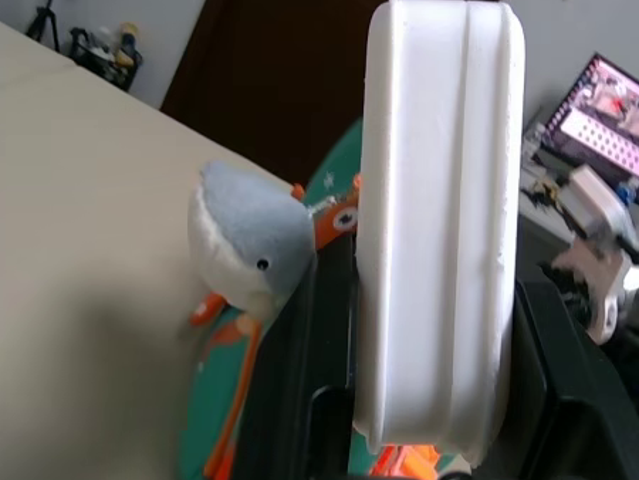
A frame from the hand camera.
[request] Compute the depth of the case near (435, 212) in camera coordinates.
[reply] approx. 3.8 inches
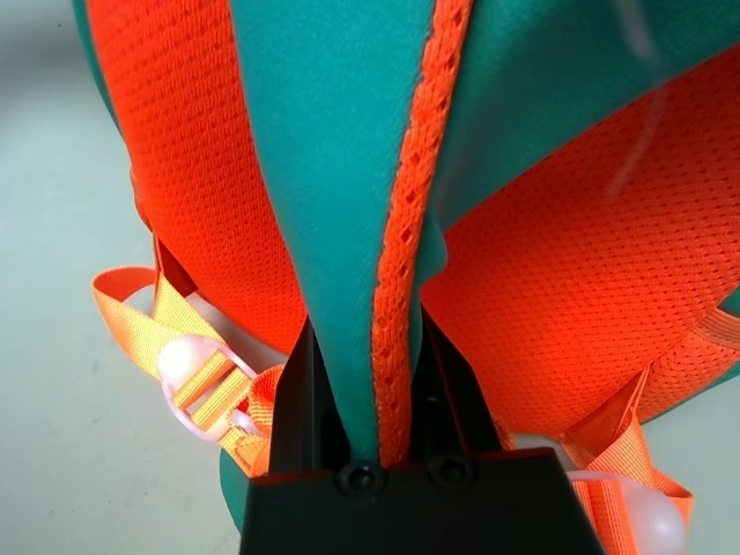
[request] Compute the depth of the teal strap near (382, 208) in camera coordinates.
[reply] approx. 2.5 inches
